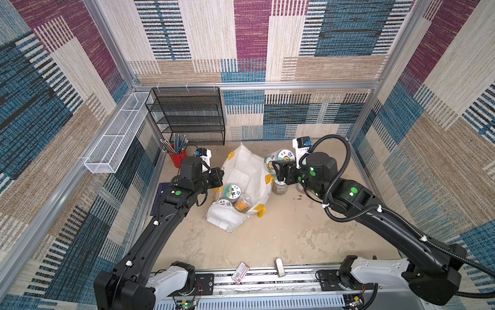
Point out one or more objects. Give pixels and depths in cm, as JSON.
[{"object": "white clip on rail", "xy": [280, 269], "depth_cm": 76.0}, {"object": "red white card", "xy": [240, 272], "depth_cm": 76.9}, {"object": "pens in cup", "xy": [176, 146], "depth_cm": 106.4}, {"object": "black mesh shelf rack", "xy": [194, 115], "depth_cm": 111.5}]
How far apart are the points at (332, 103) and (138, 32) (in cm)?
96.4
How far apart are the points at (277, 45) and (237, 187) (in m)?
0.647
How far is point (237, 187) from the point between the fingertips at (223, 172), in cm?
17.0
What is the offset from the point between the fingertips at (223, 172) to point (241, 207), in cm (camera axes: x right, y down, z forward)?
7.0, 15.5, 7.9
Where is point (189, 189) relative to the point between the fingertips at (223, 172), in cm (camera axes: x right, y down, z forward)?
-7.3, 3.8, -20.3
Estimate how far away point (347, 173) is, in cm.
108.0
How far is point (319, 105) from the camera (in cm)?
108.4
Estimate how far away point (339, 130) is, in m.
1.223
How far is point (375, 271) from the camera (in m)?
0.559
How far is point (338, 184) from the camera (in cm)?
51.0
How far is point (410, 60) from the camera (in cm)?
79.9
